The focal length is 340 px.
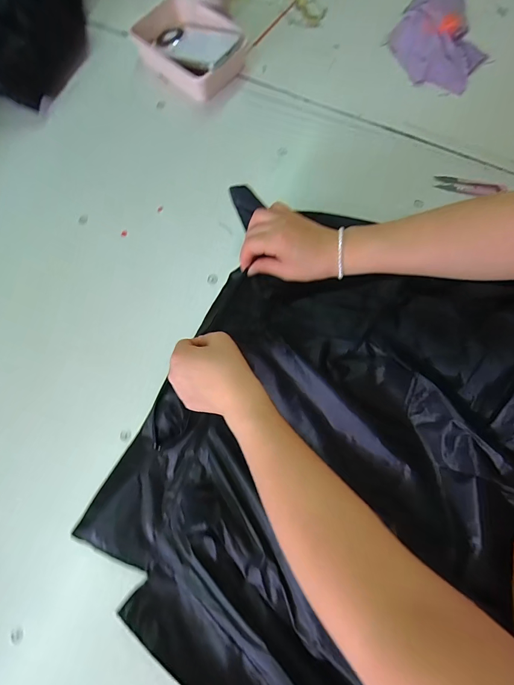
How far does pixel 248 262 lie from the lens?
405 mm

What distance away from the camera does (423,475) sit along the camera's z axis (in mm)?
415

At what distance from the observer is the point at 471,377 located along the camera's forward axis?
1.317 ft

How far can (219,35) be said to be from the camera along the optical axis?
57.5 cm

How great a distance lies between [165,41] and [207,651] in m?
0.872

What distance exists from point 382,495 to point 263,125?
57.0 centimetres

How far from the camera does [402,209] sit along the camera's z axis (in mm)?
551

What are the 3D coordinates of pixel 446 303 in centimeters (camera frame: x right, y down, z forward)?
(22.6, -4.5, 41.1)

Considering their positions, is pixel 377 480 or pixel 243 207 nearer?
pixel 377 480

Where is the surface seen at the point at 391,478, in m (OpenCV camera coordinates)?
(0.159, 0.162, 0.397)

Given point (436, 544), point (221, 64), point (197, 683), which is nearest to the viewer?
point (197, 683)

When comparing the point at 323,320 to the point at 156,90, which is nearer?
the point at 323,320

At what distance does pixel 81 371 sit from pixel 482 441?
23.27 inches

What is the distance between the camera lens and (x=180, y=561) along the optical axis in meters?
0.372

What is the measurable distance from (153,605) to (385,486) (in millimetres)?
299

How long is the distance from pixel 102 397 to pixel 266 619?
1.312ft

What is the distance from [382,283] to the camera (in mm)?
405

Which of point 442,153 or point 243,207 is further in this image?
point 442,153

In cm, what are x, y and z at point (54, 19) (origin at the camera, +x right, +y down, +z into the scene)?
(-33.3, -52.9, 56.0)

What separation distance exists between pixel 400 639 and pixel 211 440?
0.261 metres

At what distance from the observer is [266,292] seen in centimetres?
42.9

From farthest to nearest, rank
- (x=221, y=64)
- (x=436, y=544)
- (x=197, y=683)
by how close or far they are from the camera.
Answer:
(x=221, y=64)
(x=436, y=544)
(x=197, y=683)

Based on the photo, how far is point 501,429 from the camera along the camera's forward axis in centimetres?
39.1
